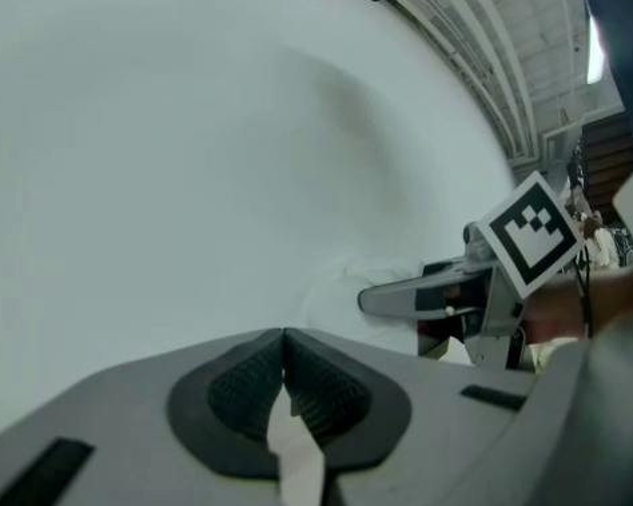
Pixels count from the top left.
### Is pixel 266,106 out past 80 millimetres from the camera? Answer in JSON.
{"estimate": true}

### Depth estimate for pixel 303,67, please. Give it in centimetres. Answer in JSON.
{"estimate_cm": 23.5}

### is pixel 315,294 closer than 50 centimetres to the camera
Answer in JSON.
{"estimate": true}

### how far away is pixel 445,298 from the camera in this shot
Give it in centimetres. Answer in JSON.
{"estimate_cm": 14.3}

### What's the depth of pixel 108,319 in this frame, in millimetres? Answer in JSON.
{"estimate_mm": 110}

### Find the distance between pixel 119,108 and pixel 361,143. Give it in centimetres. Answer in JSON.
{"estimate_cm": 31.5}

